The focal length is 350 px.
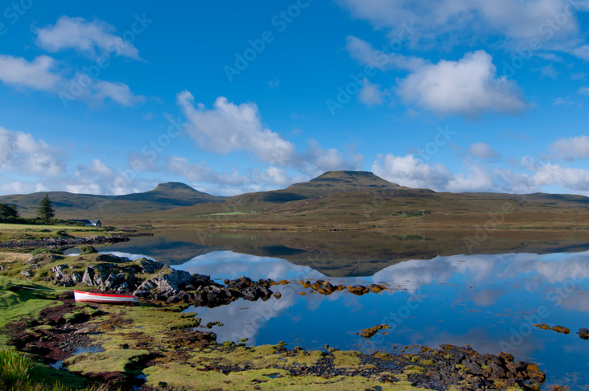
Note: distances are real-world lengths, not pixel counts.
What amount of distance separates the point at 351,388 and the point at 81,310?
71.3ft

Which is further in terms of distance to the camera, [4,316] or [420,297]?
[420,297]

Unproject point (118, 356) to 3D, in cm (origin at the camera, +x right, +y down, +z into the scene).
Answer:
(-880, 824, 1835)

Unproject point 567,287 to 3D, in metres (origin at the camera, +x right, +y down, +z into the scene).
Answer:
(27.03, 9.23, 32.73)

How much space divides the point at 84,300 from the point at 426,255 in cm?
4889

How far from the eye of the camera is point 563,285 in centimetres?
3380

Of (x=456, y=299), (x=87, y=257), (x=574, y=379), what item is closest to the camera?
(x=574, y=379)

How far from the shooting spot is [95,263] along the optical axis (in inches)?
1430

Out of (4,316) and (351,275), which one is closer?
(4,316)

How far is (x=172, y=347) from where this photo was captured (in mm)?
20632

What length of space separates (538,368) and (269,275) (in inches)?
1253

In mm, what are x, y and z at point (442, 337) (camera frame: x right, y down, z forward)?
(9235, 8898, 21117)

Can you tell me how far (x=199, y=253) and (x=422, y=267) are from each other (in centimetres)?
4226

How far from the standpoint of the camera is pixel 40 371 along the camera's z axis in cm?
1360

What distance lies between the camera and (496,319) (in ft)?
79.0

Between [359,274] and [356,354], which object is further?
[359,274]

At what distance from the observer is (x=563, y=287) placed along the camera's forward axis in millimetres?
32790

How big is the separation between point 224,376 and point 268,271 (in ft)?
102

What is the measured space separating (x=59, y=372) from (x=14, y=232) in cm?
7933

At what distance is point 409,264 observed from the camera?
163 ft

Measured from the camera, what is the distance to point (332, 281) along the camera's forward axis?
3933cm

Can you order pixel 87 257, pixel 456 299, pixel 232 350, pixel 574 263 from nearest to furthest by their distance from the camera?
pixel 232 350
pixel 456 299
pixel 87 257
pixel 574 263

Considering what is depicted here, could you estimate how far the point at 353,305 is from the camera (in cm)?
2960
